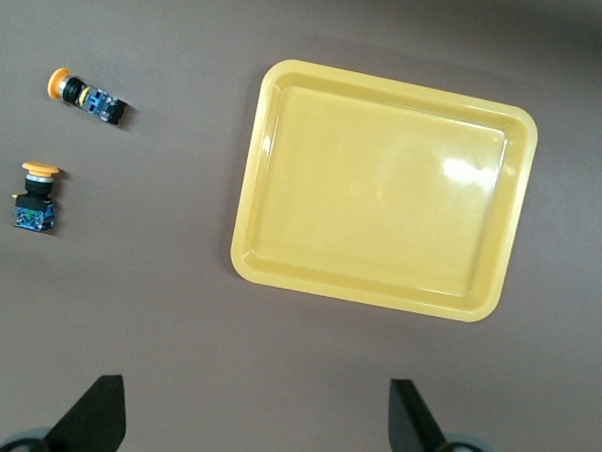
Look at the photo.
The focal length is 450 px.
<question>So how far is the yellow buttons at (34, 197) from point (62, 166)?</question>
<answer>2.0 in.</answer>
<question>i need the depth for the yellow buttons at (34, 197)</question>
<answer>20.5 in.</answer>
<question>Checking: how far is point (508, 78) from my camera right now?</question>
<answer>21.8 in.</answer>
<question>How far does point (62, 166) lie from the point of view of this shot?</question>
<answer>21.3 in.</answer>
